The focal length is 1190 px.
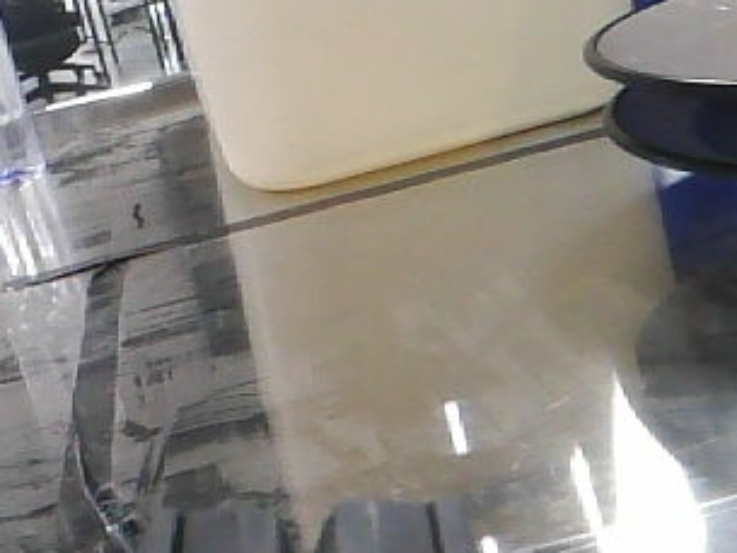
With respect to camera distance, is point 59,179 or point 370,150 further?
point 59,179

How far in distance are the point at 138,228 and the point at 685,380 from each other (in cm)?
35.3

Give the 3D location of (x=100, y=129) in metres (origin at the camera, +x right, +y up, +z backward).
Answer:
(-0.206, 0.113, -0.906)

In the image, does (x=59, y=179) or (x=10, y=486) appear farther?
(x=59, y=179)

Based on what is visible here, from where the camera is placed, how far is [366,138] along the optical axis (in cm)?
60.7

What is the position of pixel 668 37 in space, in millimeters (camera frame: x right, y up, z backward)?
(112, 90, -456)

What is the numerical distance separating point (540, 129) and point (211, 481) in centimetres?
34.4

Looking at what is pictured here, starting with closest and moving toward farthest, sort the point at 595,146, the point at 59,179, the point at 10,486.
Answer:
the point at 10,486 < the point at 595,146 < the point at 59,179

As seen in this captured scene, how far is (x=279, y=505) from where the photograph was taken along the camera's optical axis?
30.6 centimetres

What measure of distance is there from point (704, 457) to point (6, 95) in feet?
1.969

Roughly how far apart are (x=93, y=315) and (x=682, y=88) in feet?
0.885

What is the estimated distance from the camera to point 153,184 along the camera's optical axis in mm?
702

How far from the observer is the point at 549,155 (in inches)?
22.91

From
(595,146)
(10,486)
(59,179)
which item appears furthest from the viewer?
(59,179)

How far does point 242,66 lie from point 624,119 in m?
0.244

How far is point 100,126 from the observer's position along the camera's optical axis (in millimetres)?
916

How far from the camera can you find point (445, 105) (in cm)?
60.9

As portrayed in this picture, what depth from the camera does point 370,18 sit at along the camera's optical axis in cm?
58.4

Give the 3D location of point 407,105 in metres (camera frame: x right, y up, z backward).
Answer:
(0.020, 0.087, -0.605)

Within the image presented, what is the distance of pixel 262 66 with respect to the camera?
587mm

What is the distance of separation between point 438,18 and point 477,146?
0.072 meters

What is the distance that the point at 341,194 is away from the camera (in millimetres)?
597
